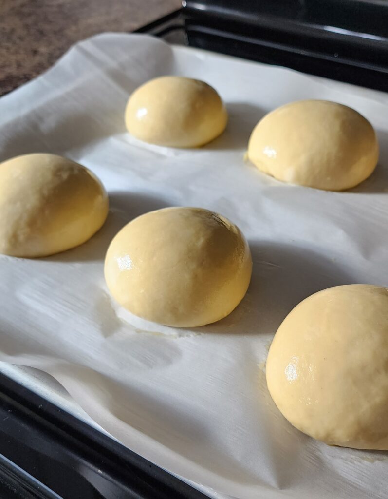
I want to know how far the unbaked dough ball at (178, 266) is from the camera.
45.9 cm
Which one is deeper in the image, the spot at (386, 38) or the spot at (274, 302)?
the spot at (386, 38)
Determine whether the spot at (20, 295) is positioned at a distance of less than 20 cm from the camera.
nope
